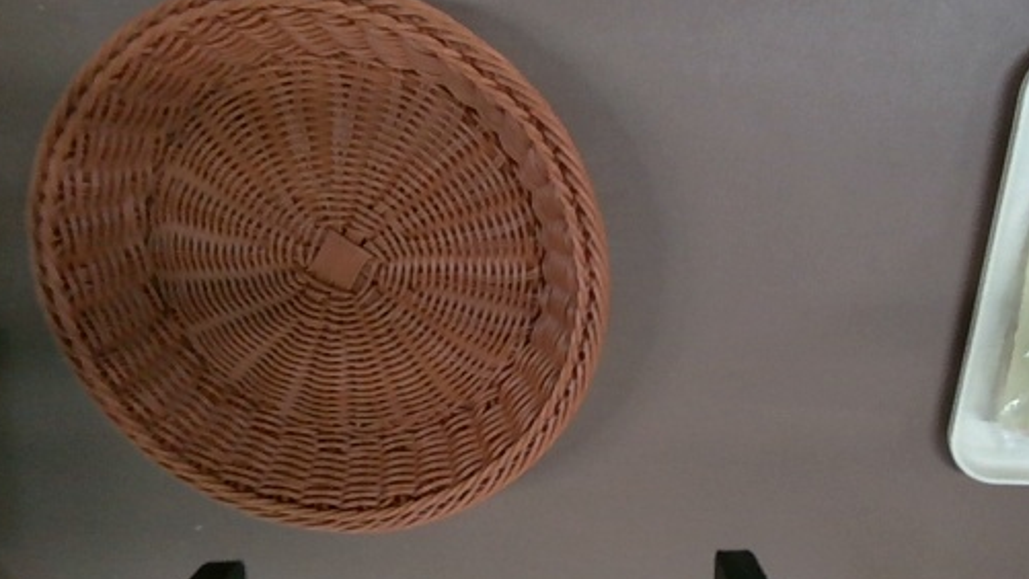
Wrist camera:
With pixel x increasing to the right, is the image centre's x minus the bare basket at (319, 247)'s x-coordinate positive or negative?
positive
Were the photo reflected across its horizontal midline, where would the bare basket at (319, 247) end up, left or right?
left
